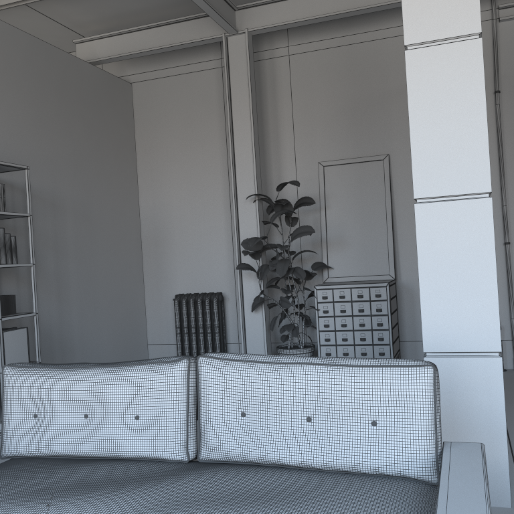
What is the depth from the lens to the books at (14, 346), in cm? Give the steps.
Edges: (15, 327), (15, 362)
Physical size parallel to the image plane ≈ 28.9 cm
Size in the image = 362 - 327 = 35 px
Focal length ≈ 590 px
Distance from the camera = focal length × physical size / size in the image = 590 × 28.9 / 35 = 487.2 cm
